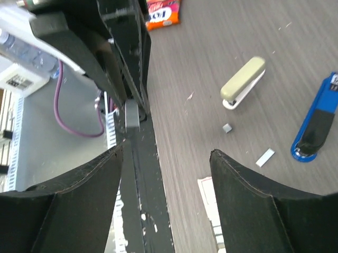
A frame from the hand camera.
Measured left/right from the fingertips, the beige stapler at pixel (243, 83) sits 13.1 centimeters to the right.
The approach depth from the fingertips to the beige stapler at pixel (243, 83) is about 20.9 centimeters.
